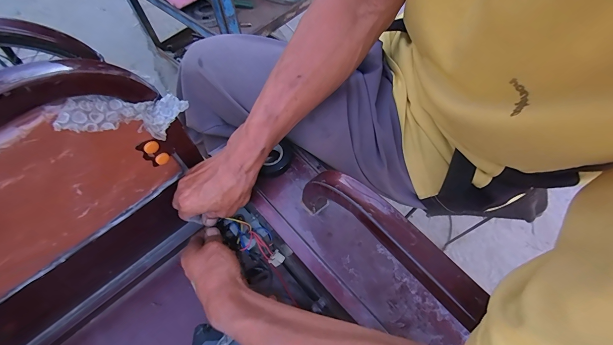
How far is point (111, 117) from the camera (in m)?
0.255
